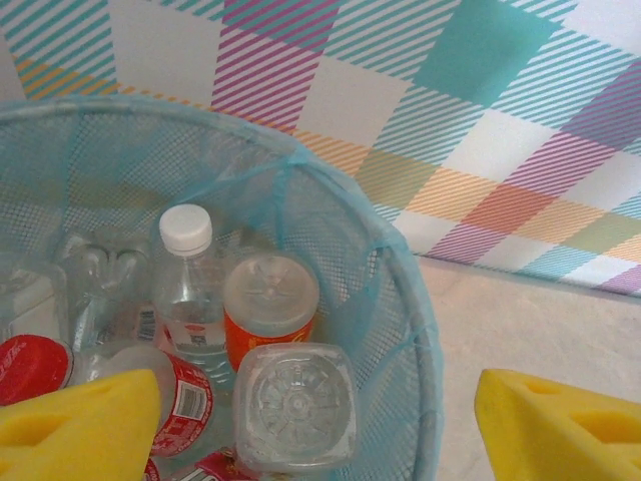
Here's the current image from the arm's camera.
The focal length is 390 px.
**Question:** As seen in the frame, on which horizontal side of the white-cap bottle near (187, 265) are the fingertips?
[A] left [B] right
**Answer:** B

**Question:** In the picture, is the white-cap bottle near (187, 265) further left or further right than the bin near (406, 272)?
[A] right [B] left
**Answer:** B

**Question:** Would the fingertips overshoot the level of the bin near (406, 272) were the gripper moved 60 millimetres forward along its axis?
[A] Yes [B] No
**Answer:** B

